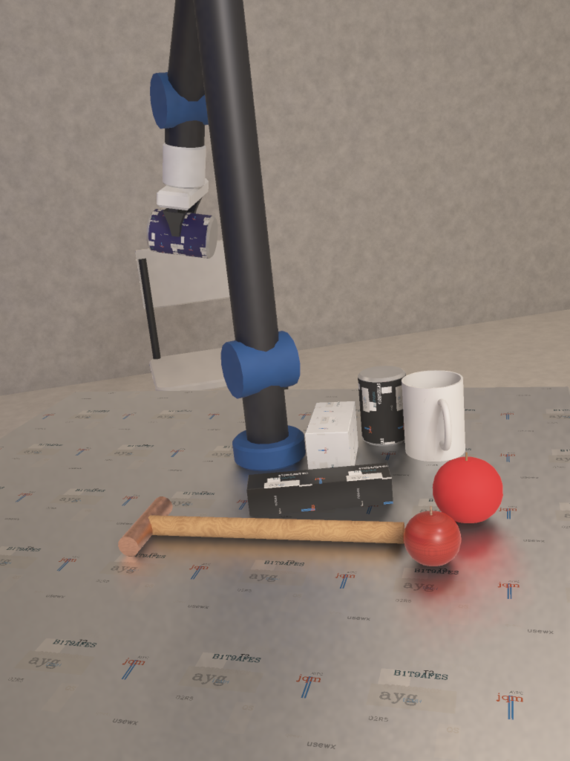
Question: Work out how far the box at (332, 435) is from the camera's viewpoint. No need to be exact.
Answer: Looks like 1069mm.

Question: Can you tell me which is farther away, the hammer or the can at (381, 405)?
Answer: The can is the more distant one.

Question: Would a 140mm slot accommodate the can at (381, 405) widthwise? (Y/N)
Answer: Y

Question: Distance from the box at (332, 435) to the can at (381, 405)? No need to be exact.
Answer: 138mm or so.

